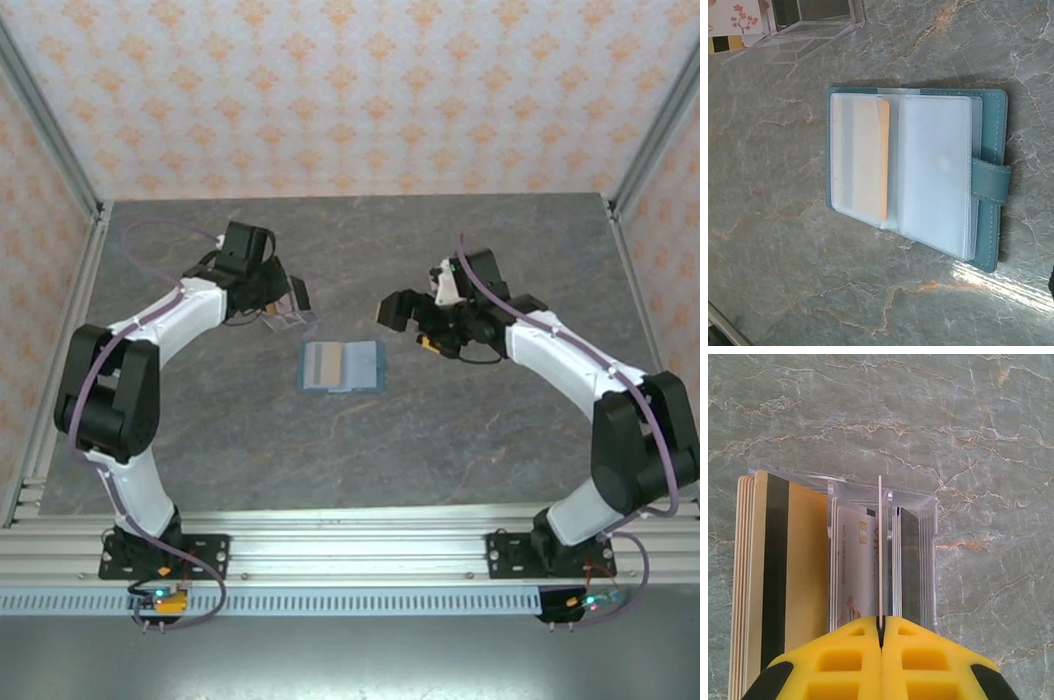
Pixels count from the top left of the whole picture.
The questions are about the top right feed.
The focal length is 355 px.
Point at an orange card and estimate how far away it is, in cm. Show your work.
Location: (870, 157)
Edge pixels: (857, 218), (860, 95)
Apparent span = sqrt((860 - 857)**2 + (218 - 95)**2) = 123 px
Physical span ~ 9.3 cm
Distance from the camera = focal length * physical span / apparent span = 355 * 9.3 / 123 = 26.8 cm
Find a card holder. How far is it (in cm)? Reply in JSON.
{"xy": [992, 127], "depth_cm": 19.3}
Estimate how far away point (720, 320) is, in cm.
51.3
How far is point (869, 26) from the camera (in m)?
0.26
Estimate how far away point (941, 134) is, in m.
0.21
